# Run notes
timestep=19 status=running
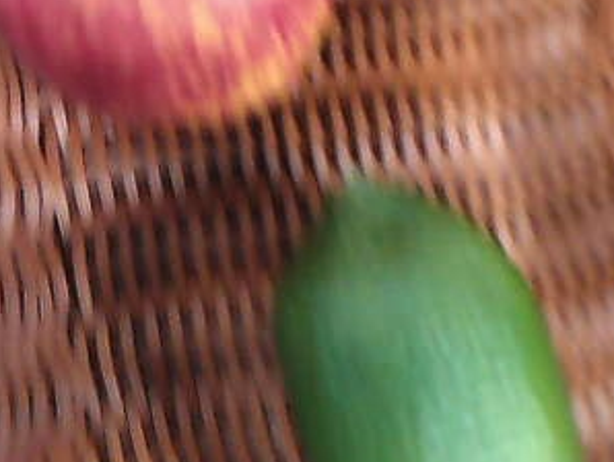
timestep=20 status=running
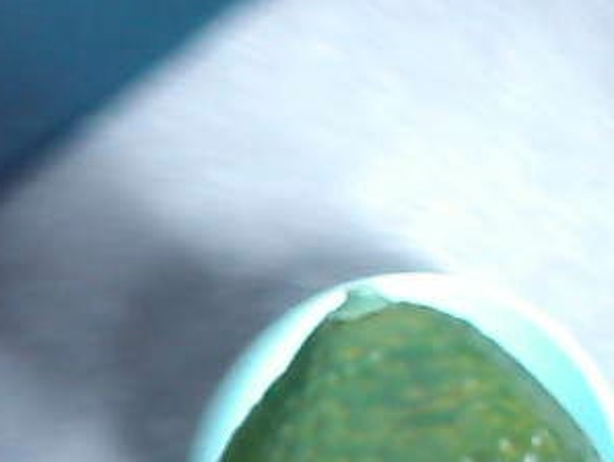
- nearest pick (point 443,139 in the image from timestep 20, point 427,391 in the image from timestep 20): Point 427,391 in the image from timestep 20.
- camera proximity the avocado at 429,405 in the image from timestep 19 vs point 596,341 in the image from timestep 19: The avocado at 429,405 in the image from timestep 19.
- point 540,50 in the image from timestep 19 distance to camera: 22 cm.
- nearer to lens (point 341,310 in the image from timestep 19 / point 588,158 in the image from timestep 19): Point 341,310 in the image from timestep 19.
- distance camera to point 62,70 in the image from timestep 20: 31 cm.
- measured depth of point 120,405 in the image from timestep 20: 28 cm.
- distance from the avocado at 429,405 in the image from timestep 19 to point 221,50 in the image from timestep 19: 7 cm.
